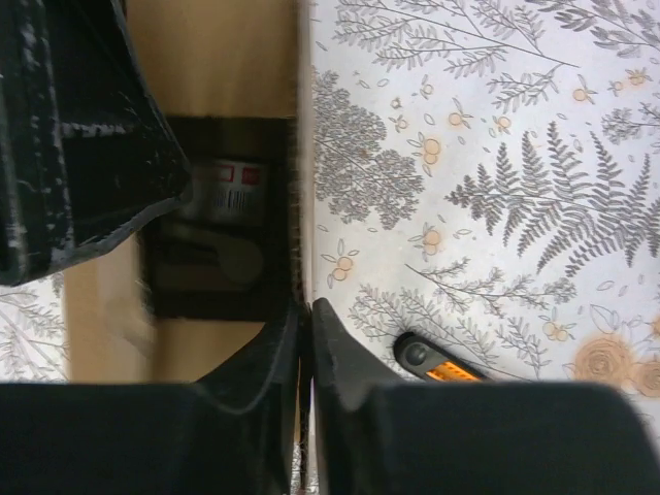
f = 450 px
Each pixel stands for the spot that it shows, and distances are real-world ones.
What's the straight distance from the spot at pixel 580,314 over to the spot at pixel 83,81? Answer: 329 millimeters.
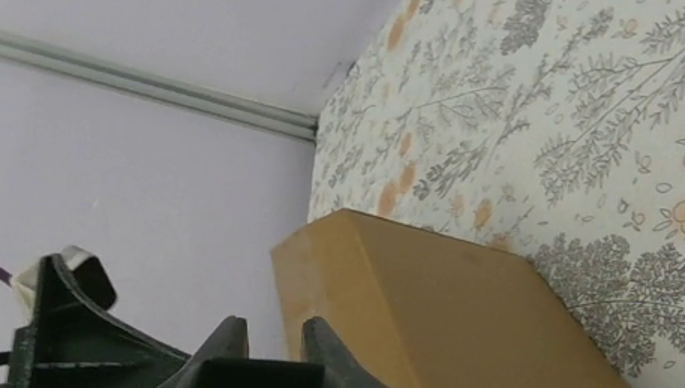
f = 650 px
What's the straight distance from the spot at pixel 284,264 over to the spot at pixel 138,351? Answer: 94 millimeters.
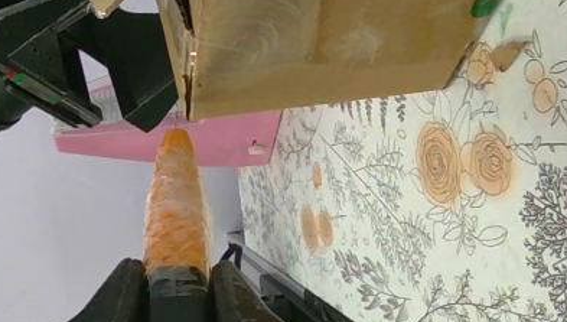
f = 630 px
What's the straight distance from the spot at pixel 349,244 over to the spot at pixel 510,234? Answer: 175 millimeters.
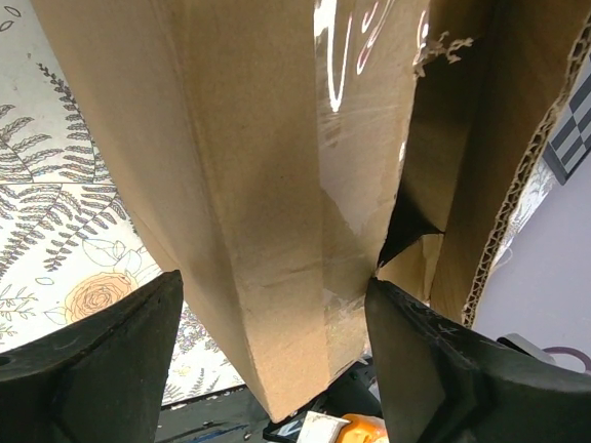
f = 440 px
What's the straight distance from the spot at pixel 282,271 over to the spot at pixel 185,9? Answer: 70 millimeters.
